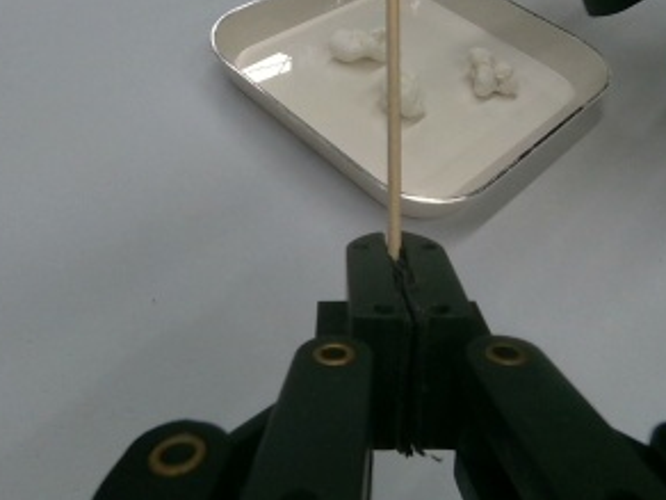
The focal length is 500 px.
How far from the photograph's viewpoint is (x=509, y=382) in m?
0.07

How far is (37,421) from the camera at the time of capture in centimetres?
14.4

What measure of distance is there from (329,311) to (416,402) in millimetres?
22

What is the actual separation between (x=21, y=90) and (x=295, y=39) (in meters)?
0.13

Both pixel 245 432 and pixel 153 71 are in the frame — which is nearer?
pixel 245 432

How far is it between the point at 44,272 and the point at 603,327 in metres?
0.20

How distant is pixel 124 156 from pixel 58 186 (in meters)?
0.03

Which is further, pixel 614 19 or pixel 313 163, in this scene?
pixel 614 19

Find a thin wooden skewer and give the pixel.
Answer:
[391, 110]

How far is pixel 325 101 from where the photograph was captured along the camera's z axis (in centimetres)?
22.9

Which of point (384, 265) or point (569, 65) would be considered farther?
point (569, 65)

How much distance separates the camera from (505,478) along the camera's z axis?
6.3cm

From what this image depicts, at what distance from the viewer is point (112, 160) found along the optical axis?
20.3 centimetres

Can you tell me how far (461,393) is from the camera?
0.239ft

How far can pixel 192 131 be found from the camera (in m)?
0.22

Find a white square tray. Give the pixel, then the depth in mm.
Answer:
[245,30], 243 mm

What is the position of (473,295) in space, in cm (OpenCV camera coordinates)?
(5.1, 1.6, 17.8)

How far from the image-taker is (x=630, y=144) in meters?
0.23

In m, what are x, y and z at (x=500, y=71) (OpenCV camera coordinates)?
(0.080, -0.085, 0.235)
